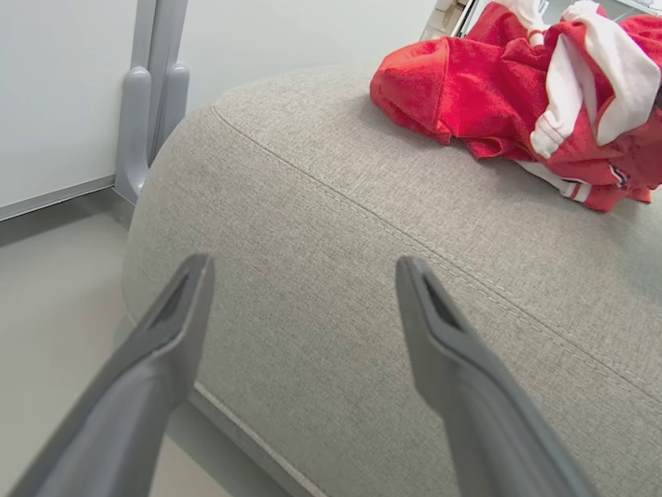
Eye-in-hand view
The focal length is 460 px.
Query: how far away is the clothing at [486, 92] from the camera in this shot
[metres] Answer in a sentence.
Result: The clothing at [486, 92] sits 0.336 m from the camera.
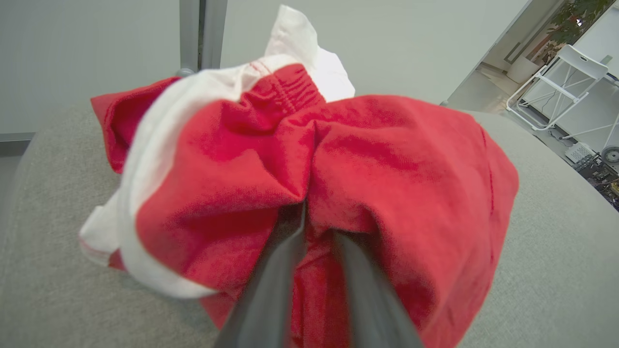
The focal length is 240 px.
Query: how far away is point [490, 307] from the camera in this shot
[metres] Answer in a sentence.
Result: Point [490, 307] sits 0.189 m from the camera.
